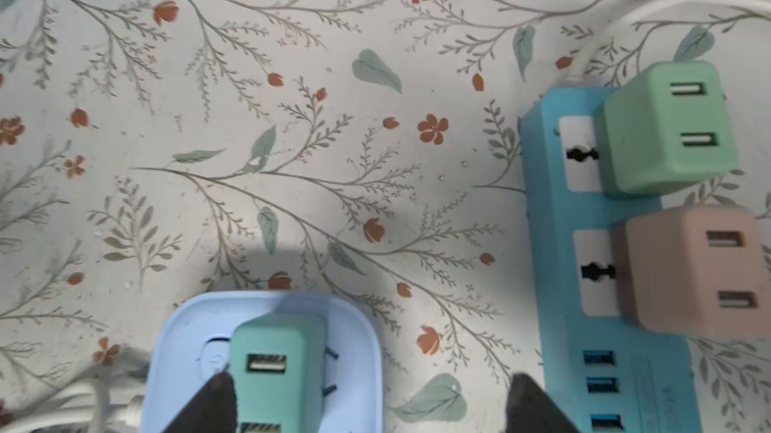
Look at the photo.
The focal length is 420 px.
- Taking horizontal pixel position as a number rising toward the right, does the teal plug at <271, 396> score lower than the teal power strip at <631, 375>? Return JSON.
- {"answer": "yes"}
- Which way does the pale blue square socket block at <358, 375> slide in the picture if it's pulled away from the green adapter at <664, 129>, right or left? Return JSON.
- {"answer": "left"}
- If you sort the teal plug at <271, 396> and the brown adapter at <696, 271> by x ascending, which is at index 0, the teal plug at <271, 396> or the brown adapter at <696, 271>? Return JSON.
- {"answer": "the teal plug"}
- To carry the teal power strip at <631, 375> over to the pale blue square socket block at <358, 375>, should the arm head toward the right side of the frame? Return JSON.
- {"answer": "no"}
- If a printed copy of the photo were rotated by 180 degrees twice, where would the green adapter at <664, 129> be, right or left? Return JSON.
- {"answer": "right"}
